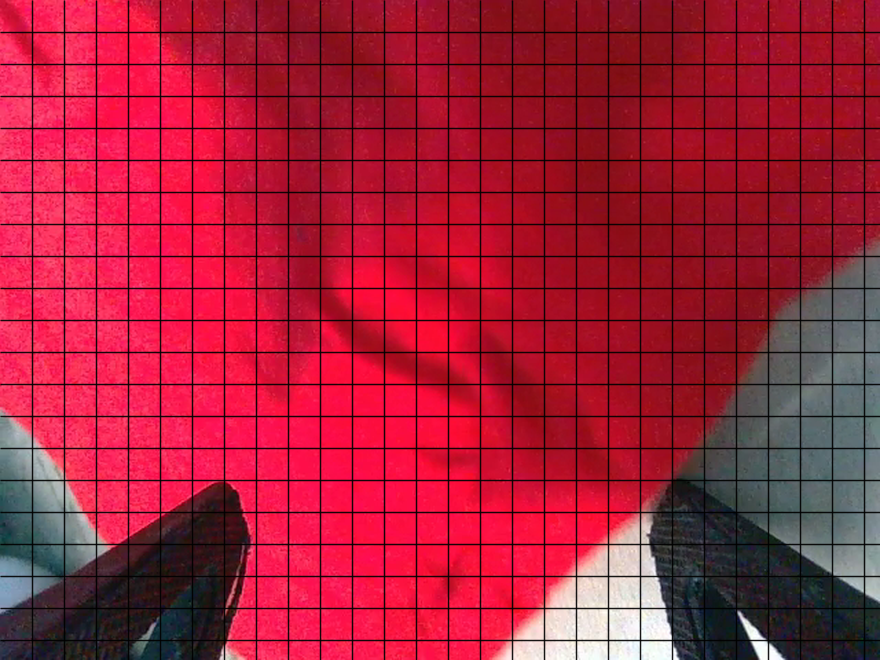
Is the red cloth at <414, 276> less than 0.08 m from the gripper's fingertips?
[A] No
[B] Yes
[B]
